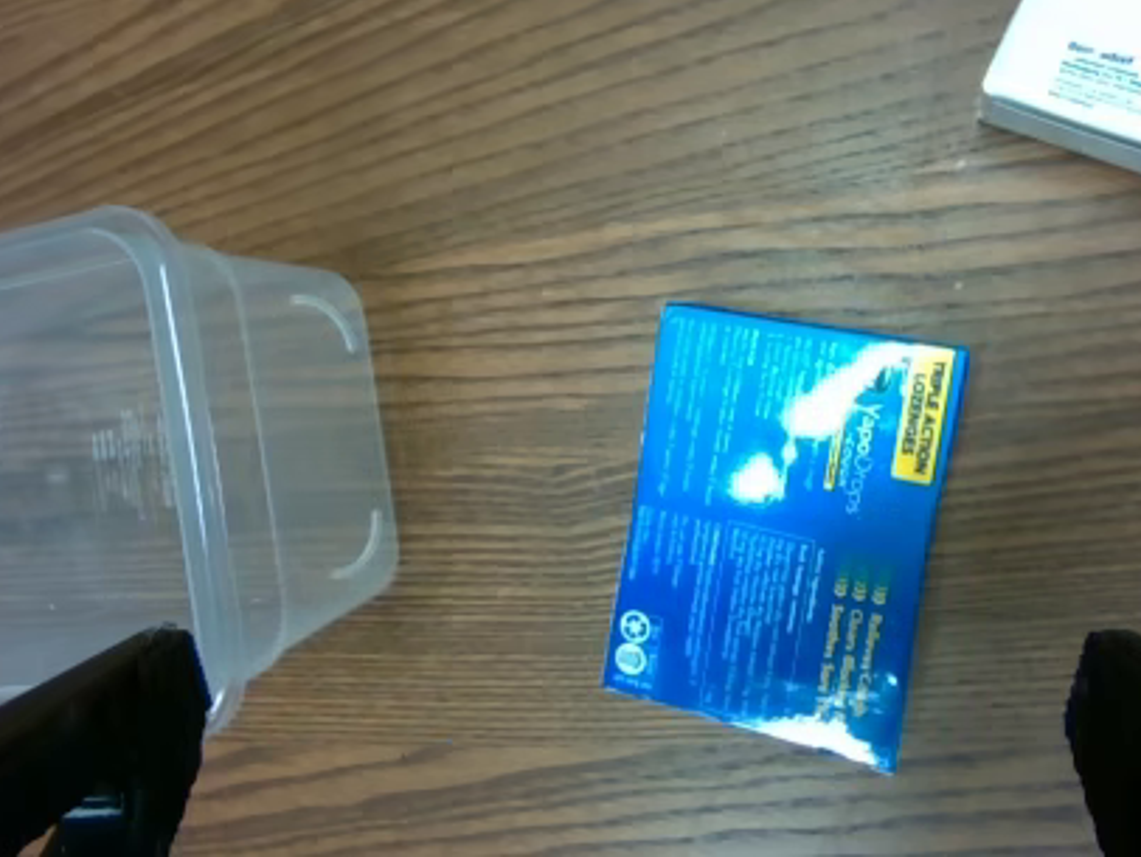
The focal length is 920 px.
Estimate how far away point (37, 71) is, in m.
0.36
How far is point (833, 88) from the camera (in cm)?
26.4
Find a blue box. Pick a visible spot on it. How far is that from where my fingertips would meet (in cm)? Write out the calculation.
Where the fingertips would meet: at (622, 682), depth ≈ 9.5 cm
Blue box: at (796, 411), depth ≈ 24.0 cm
Forward = object depth - fingertip depth = 24.0 - 9.5 = 14.5 cm
Right of the fingertips ≈ 4.6 cm
Down from the fingertips ≈ -1.8 cm
Total distance = √(forward² + right² + down²) = √(14.5² + 4.6² + (-1.8)²) = 15.3 cm
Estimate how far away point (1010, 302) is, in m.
0.25
